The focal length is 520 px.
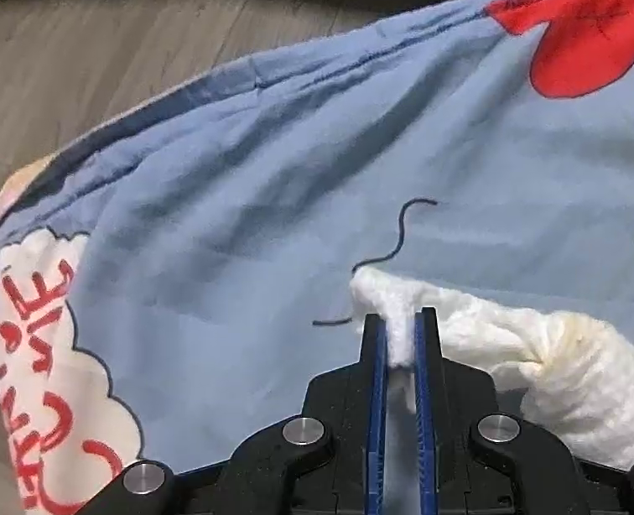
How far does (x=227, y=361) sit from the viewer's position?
0.177 m

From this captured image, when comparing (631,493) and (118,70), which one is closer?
(631,493)

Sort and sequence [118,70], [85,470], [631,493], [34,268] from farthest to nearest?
[118,70] > [34,268] > [85,470] > [631,493]

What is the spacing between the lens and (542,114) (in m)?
0.184

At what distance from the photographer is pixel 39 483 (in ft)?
0.540

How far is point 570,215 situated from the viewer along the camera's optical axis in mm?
172

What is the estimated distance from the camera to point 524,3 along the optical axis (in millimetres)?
192

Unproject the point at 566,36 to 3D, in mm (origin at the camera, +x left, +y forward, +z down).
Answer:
(-105, 187, -94)

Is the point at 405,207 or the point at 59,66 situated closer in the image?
the point at 405,207

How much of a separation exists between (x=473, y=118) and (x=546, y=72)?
41 mm

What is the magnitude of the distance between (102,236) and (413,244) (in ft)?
0.381

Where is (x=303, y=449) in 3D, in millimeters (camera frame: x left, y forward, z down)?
(3, 78, 30)

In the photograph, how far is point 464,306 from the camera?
13.7cm

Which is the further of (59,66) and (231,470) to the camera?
(59,66)

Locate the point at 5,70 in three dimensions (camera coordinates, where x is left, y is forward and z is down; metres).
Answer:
(0.474, 0.628, -0.253)

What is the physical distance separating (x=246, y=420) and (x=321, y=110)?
0.117 metres

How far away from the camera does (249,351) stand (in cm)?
17.7

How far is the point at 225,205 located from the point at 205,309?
0.038 metres

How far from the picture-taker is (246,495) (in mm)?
69

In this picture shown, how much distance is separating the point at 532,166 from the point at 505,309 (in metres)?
0.075

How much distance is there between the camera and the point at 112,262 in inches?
7.27

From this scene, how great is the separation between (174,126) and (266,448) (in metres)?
0.155

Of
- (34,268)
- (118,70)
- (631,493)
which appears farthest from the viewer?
(118,70)
